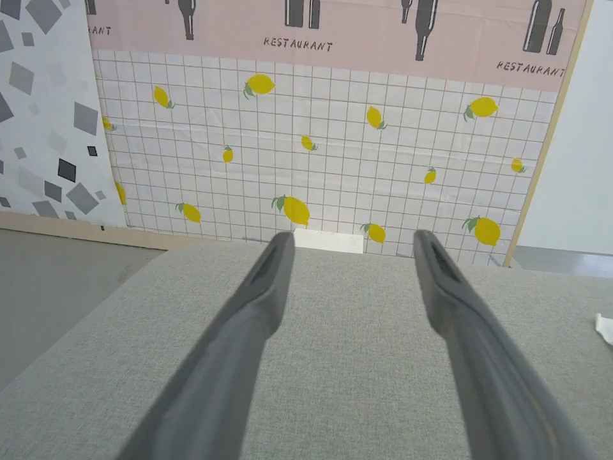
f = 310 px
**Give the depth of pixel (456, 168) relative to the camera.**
84.1cm

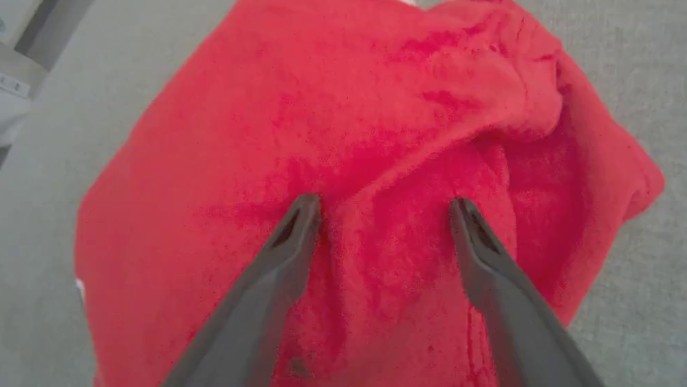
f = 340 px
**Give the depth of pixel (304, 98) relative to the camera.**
12.0cm

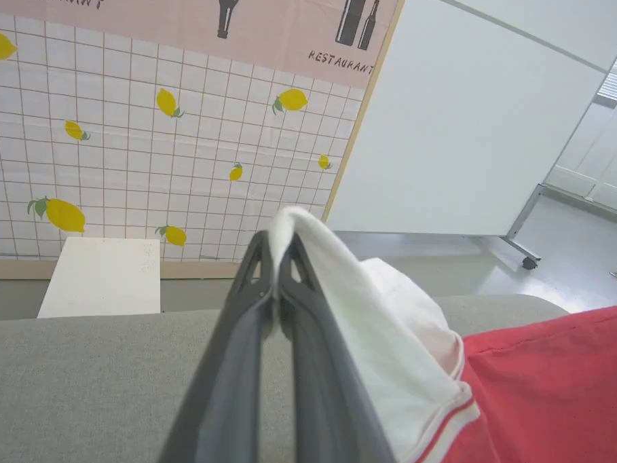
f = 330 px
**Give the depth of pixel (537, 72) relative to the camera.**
127.1cm

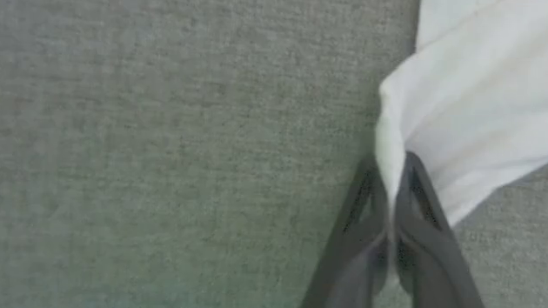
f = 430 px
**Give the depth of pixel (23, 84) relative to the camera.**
10.1cm

